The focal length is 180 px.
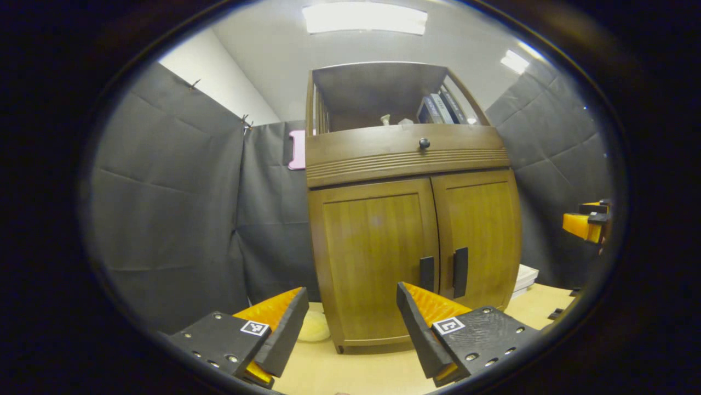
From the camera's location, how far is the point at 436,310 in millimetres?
75

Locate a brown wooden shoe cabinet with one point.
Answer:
[410,159]

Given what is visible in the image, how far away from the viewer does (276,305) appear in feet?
0.290

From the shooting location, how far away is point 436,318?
6.7 centimetres
